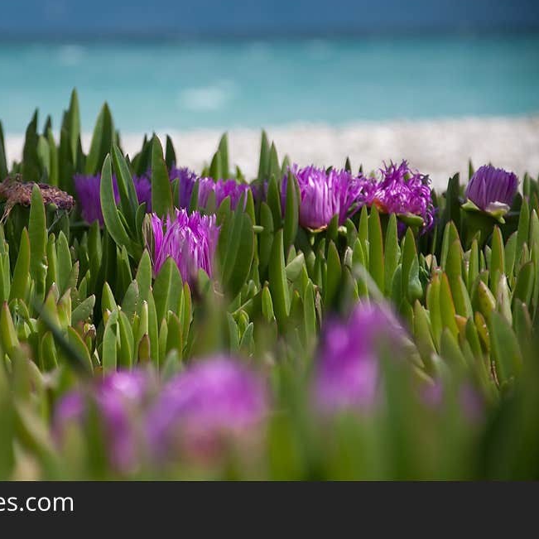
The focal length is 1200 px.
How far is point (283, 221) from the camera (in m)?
0.933
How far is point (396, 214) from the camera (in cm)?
92.7
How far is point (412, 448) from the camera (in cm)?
45.9
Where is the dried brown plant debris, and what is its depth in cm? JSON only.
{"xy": [25, 192], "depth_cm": 87.6}
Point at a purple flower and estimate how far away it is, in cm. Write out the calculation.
Location: (208, 411)
Edge pixels: (150, 441), (262, 382)
Size in the image = √((262 − 150)² + (441 − 382)²) = 127 px
Real size ≈ 4.9 cm
Distance from the camera = focal length × real size ÷ size in the image = 1200 × 4.9 ÷ 127 = 46.3 cm
